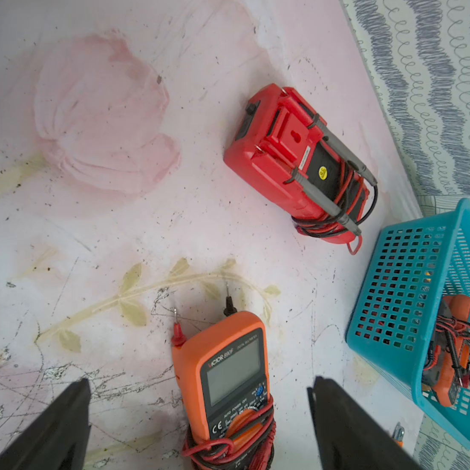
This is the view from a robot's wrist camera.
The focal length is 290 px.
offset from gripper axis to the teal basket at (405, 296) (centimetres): right 27, down 15
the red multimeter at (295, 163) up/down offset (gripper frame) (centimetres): up 2
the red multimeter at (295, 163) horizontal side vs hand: right
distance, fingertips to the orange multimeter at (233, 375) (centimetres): 15
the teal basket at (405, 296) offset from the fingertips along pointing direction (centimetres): 24
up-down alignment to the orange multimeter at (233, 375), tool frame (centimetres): down 12
